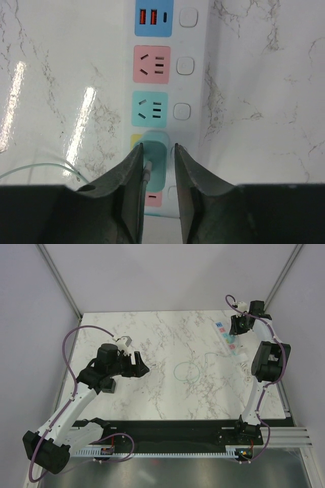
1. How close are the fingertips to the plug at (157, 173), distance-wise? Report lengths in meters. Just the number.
0.020
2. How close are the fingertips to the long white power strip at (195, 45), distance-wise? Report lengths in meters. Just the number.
0.100
